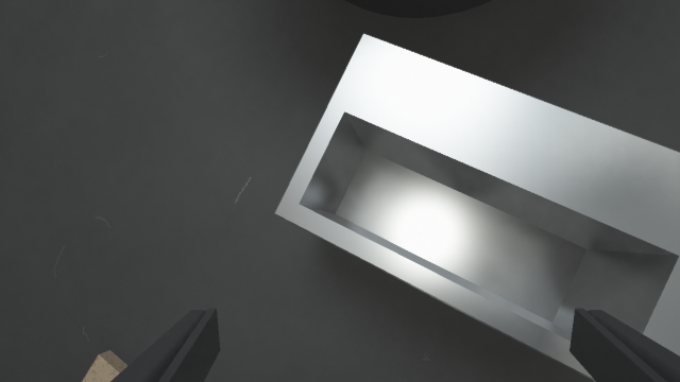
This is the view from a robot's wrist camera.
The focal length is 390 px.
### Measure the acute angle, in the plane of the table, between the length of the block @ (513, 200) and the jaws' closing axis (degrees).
27°

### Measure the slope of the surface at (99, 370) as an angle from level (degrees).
0°

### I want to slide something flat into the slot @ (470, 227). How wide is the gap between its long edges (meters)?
0.033 m

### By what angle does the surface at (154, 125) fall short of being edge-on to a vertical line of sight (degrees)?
90°

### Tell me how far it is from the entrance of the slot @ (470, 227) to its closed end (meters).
0.058 m

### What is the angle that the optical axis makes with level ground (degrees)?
77°

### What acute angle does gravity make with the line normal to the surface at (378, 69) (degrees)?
0°

